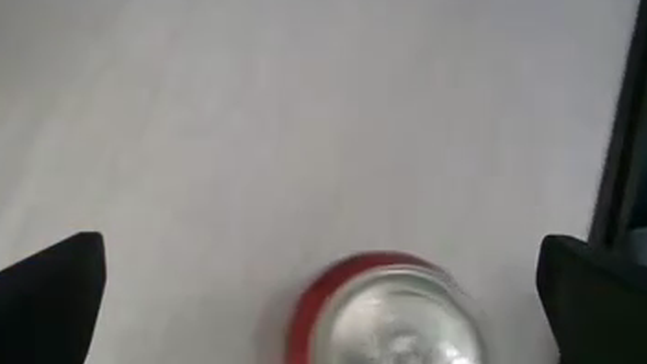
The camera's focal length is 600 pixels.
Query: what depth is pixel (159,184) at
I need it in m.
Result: 0.305 m
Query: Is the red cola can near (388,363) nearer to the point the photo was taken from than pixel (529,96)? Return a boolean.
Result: true
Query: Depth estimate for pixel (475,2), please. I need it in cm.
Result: 36.0 cm
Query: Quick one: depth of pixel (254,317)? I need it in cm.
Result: 30.0 cm
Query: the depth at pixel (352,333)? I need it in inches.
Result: 7.0 in
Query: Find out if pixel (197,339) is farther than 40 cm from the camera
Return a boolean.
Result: false
